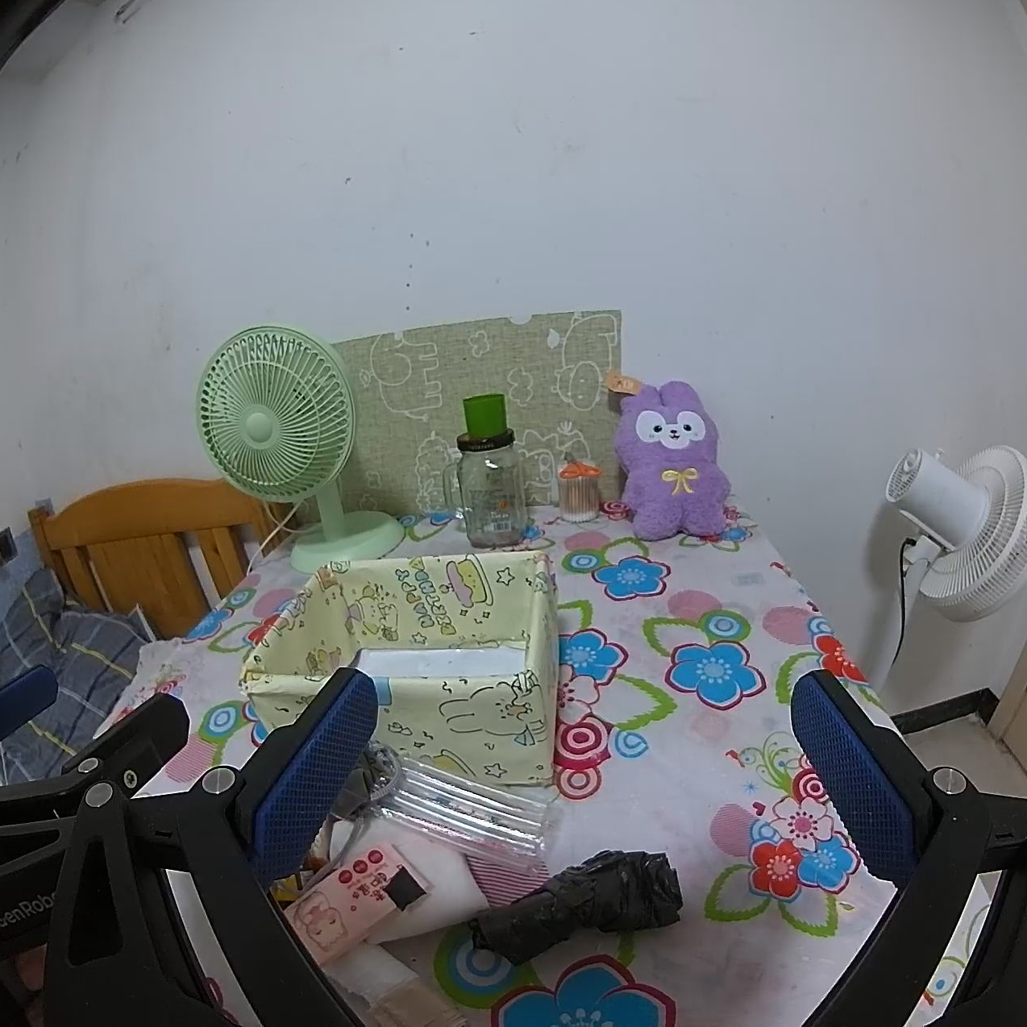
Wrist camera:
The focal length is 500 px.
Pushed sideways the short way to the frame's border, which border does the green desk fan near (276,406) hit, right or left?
left
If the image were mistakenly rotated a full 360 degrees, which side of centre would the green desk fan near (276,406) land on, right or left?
left
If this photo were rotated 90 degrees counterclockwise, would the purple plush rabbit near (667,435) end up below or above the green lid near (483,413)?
above
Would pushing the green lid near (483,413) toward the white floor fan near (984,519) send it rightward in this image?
yes
